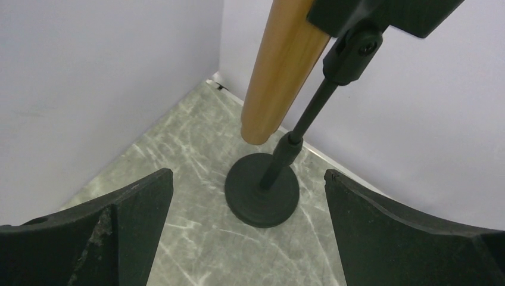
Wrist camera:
Q: right of the claw: the clip stand seen at [262, 187]?
A: Yes
Q: Is the clip stand seen at [262, 187] beyond where the jaws end up after a 7 inches advance along their pointing direction?
A: No
